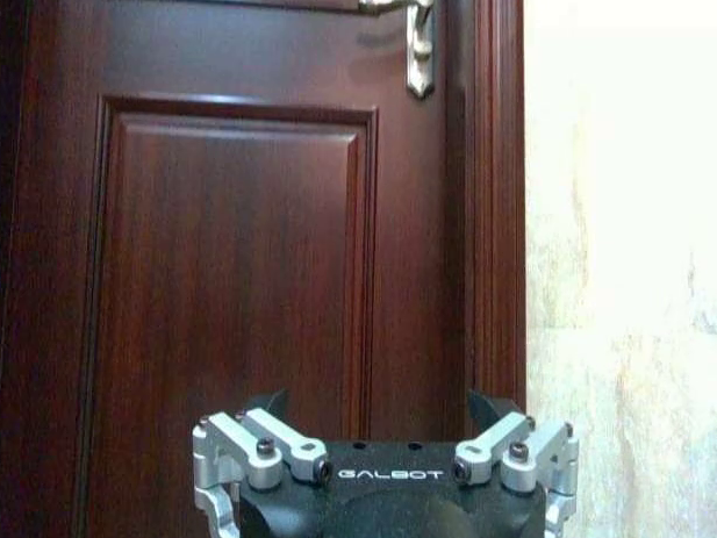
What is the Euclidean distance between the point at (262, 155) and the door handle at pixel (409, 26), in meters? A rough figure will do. about 0.28 meters
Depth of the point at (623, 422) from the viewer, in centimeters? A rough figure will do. about 48 centimeters
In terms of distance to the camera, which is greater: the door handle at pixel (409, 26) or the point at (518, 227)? the door handle at pixel (409, 26)
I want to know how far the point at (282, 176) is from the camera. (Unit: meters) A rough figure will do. about 0.59 meters
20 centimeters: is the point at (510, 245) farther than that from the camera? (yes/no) yes
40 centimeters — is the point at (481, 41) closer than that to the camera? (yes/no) no
